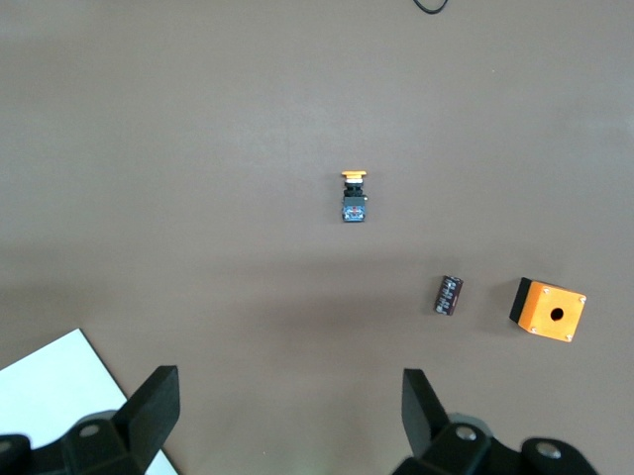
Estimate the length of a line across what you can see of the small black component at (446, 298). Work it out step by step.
True size ≈ 6.2 cm
Opposite edges: (442, 313), (454, 277)
Size in the image = √((454 − 442)² + (313 − 277)²) = 38 px
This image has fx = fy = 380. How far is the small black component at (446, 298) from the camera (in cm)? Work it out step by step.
Depth = focal length × true size ÷ size in the image = 380 × 6.2 ÷ 38 = 62.0 cm
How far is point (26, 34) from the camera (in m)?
0.599
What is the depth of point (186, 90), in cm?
61.0
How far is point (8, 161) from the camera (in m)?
0.626
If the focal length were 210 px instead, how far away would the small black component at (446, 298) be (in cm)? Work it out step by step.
Depth = focal length × true size ÷ size in the image = 210 × 6.2 ÷ 38 = 34.3 cm
